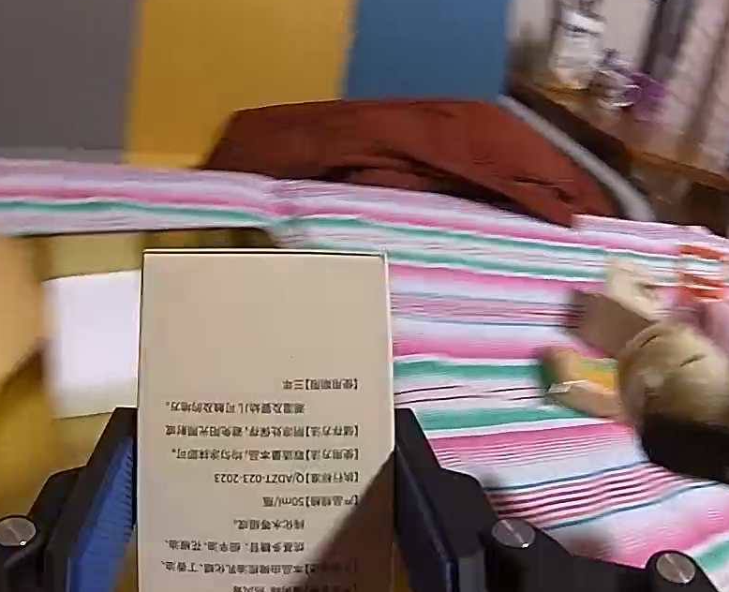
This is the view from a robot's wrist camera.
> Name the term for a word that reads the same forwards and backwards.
A word that reads the same in both directions is called a palindrome.
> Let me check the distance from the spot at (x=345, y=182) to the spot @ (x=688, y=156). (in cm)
109.9
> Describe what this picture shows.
A gripper holds a printed box above a colourfully striped cloth with a few blurry items on it, with a reddish-brown fabric item and grey, yellow and blue panels behind.
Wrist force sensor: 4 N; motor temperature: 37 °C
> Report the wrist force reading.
4 N
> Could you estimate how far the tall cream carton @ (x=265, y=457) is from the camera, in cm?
10.0
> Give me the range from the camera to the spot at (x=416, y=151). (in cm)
61.1
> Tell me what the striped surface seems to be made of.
It seems to be made of woven fabric, like a bedsheet or cloth.
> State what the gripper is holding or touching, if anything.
The gripper is holding a cream box with printed Chinese text that appears upside down.
